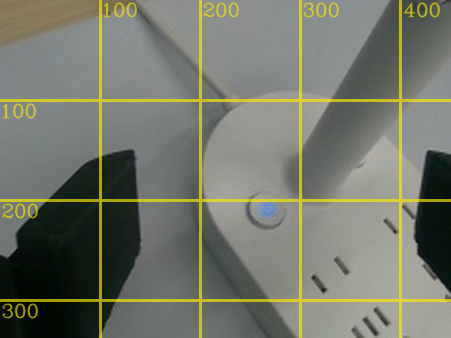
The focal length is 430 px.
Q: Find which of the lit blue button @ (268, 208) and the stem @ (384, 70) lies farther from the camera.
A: lit blue button
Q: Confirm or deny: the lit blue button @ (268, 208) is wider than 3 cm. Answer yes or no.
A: No
